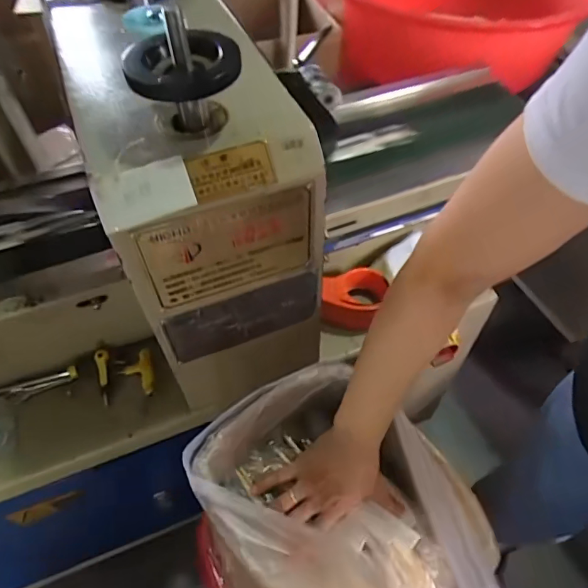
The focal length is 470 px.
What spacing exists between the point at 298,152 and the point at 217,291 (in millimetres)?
170

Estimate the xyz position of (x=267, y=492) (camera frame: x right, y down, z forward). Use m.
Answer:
(-0.032, 0.232, 0.542)

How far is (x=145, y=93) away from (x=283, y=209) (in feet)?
0.505

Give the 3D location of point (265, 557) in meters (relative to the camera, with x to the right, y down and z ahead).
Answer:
(-0.026, 0.241, 0.421)

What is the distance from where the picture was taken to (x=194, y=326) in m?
0.531

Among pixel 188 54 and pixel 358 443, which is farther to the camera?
pixel 358 443

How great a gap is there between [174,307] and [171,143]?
6.60 inches

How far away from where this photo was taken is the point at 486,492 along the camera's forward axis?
0.687m

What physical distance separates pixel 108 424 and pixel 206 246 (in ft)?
1.248

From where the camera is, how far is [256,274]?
1.657 ft

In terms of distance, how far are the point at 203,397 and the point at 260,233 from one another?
0.301m

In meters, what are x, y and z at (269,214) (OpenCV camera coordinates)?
(-0.023, -0.076, 0.449)

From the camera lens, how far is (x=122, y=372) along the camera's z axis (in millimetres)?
718

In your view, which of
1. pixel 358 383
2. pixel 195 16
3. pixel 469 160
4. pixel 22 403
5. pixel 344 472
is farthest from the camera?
pixel 469 160

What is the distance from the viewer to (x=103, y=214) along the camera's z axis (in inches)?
15.39

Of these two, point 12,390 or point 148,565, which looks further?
point 148,565

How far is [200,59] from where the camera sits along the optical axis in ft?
1.312

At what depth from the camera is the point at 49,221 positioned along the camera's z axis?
0.677 meters

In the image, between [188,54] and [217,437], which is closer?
[188,54]

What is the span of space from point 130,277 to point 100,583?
0.946 m

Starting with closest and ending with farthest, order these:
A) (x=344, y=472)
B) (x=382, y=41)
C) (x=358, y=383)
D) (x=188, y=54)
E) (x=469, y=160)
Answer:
(x=188, y=54)
(x=358, y=383)
(x=344, y=472)
(x=469, y=160)
(x=382, y=41)

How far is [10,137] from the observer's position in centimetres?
79.6

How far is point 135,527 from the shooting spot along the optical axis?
0.956 meters
